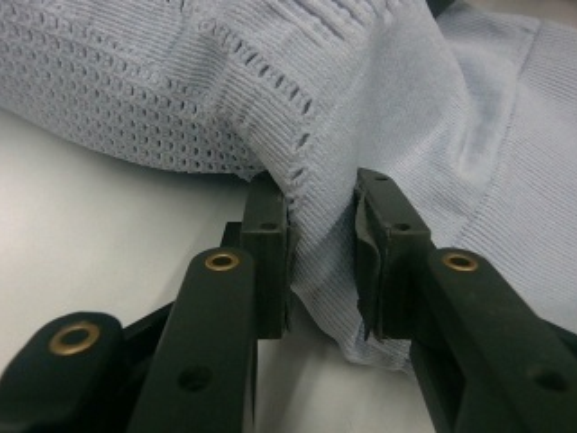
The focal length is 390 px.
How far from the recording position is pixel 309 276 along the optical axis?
0.097 metres

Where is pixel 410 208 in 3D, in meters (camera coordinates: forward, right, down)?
(0.090, 0.028, -0.002)

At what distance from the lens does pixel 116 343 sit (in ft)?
0.192

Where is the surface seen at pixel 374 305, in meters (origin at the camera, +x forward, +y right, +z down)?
(0.085, 0.019, 0.020)

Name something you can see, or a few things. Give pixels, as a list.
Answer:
- garment (467, 116)

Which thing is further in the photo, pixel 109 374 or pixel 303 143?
pixel 303 143

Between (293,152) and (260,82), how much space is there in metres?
0.018

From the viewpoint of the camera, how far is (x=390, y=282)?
8.1 cm

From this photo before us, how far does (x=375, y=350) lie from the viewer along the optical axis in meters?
0.094

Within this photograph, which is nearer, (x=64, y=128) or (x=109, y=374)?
(x=109, y=374)

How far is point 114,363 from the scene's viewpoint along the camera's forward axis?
0.057 m

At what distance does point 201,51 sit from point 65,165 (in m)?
0.052

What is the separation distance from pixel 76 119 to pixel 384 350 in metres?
0.106

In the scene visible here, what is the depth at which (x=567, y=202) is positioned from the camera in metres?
0.133

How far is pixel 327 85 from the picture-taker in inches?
3.71

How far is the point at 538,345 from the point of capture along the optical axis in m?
0.055

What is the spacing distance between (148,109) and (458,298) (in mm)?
88
